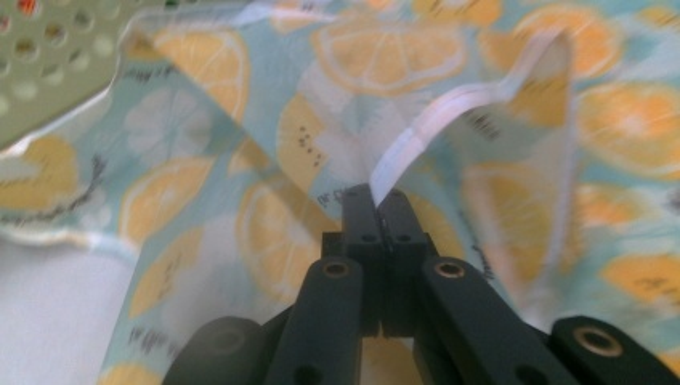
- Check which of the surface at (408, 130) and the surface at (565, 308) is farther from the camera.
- The surface at (408, 130).
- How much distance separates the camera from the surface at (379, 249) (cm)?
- 8 centimetres.
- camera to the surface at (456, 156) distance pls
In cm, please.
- 14 centimetres.
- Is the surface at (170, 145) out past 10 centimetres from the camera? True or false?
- True.
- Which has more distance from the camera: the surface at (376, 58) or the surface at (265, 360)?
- The surface at (376, 58).
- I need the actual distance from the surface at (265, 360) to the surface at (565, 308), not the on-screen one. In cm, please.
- 9 centimetres.
